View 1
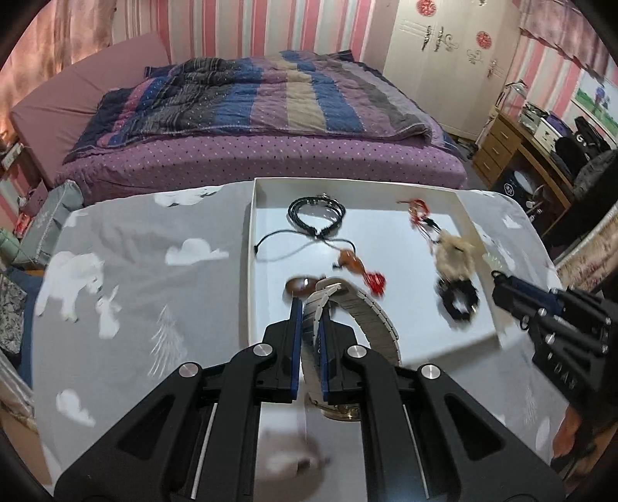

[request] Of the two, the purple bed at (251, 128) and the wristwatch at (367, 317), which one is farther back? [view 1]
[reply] the purple bed
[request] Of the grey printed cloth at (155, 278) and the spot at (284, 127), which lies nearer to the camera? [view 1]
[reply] the grey printed cloth at (155, 278)
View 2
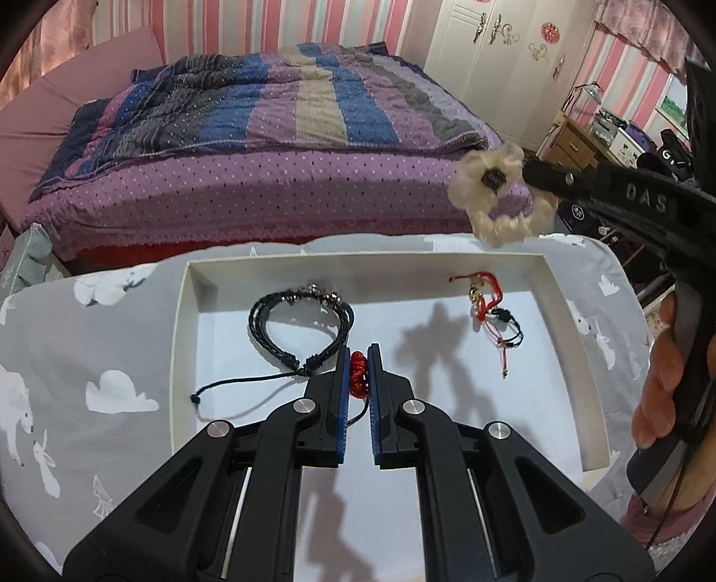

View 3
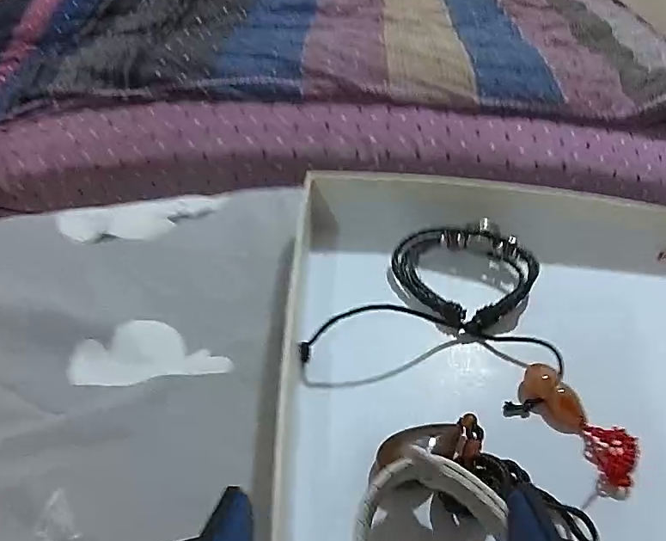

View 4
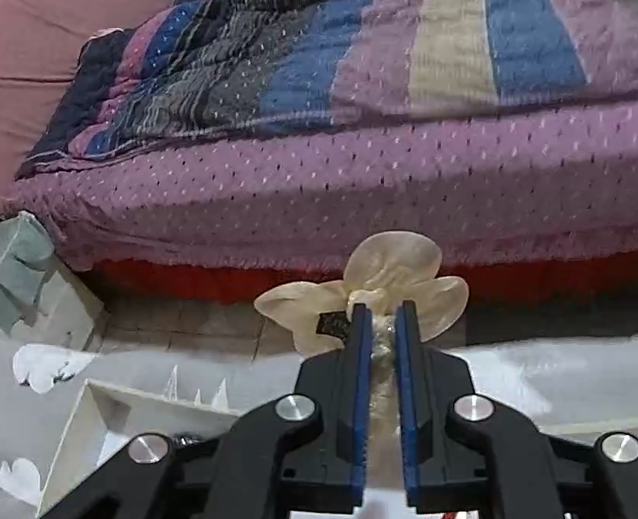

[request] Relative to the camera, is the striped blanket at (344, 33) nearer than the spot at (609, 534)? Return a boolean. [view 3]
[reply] false
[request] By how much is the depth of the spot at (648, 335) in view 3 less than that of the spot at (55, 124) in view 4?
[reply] 111.0 centimeters
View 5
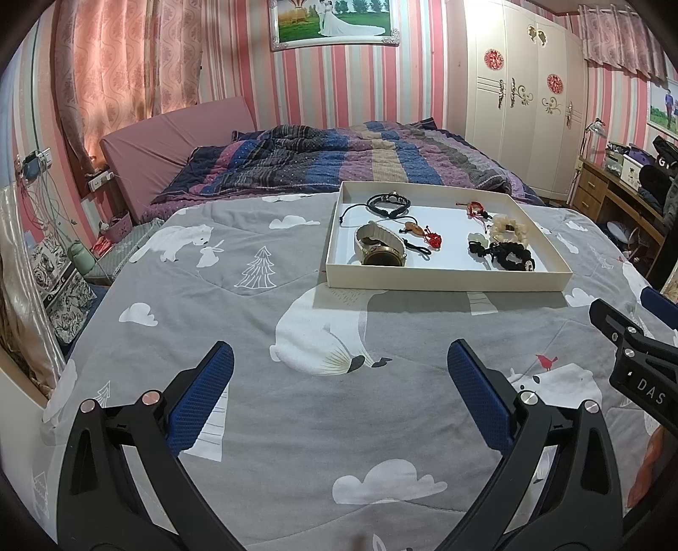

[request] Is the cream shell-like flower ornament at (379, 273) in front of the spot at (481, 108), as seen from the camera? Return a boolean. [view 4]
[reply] true
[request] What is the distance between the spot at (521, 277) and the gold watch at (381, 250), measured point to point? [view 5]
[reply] approximately 17.4 centimeters
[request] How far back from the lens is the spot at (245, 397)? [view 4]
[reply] approximately 26.0 centimeters
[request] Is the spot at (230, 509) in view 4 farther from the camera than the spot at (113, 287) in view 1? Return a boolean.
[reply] false
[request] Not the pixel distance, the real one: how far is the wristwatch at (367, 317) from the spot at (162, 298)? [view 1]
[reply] approximately 21.9 centimeters
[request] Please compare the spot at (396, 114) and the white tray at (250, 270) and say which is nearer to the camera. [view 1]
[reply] the white tray at (250, 270)
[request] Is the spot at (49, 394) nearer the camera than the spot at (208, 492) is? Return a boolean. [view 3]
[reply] false
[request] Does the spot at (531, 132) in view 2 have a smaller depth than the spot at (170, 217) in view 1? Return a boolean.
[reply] false
